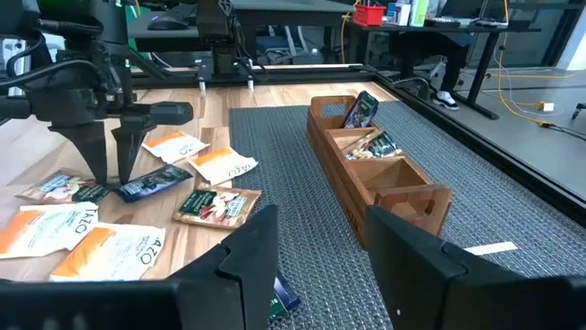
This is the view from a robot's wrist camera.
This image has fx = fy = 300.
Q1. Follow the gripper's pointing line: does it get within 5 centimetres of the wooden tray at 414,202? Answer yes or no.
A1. No

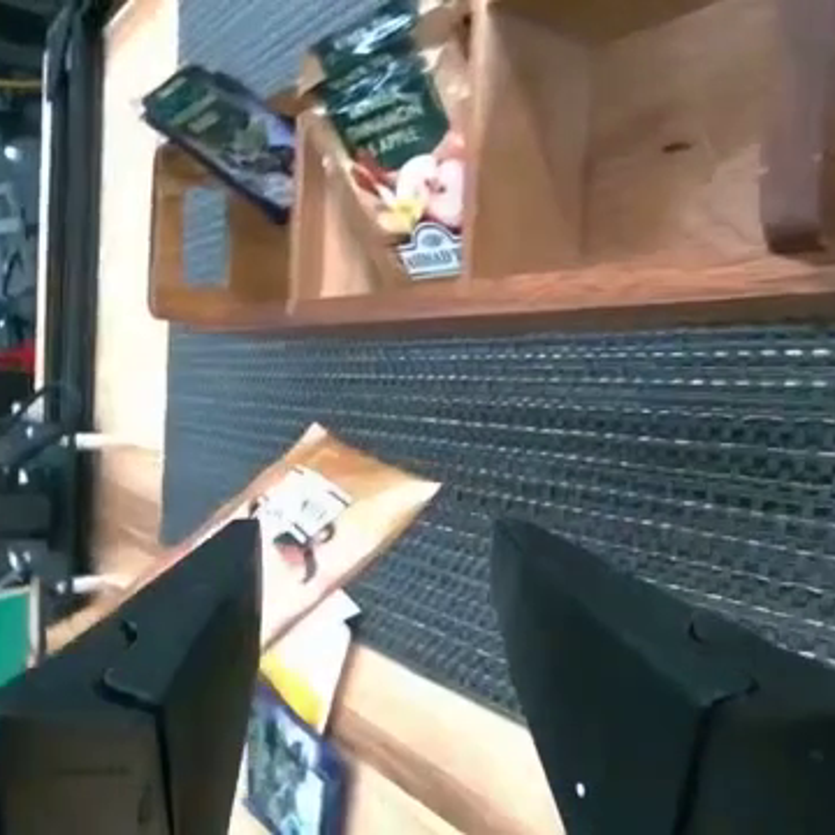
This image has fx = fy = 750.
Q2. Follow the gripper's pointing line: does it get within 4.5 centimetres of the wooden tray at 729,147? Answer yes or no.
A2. No

